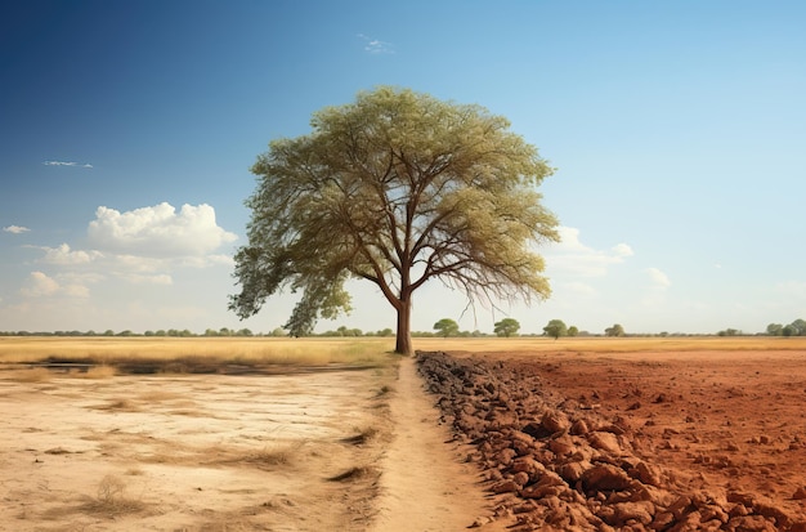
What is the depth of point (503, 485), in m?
7.246
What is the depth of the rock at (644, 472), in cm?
679.1
